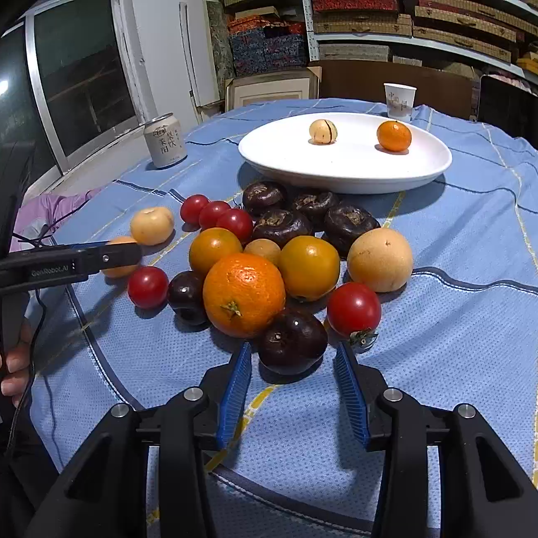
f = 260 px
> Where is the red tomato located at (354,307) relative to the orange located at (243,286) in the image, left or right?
right
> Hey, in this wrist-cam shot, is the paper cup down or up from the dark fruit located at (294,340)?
up
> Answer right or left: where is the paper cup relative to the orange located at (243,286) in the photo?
right
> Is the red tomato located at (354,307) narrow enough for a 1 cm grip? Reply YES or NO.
NO
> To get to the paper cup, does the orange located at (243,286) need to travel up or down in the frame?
up
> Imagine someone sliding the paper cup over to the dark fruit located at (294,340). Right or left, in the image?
left
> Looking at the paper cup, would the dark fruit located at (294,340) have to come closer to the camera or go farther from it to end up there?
farther
